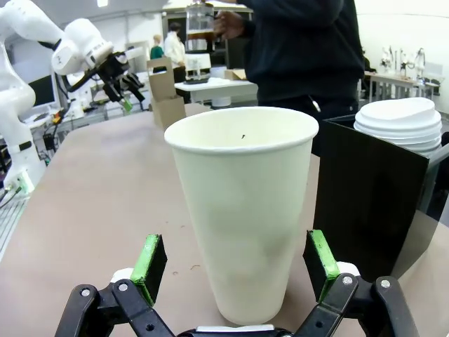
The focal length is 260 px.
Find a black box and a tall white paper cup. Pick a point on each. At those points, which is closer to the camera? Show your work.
Black box: pixel (368, 190), depth: about 18.9 cm
Tall white paper cup: pixel (242, 211), depth: about 12.6 cm
Compare the depths: 12.6 < 18.9
Closer: tall white paper cup
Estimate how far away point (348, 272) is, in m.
0.096
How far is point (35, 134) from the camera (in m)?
1.982
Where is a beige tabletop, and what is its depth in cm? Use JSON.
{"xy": [92, 211], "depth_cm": 38.1}
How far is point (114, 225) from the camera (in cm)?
34.2
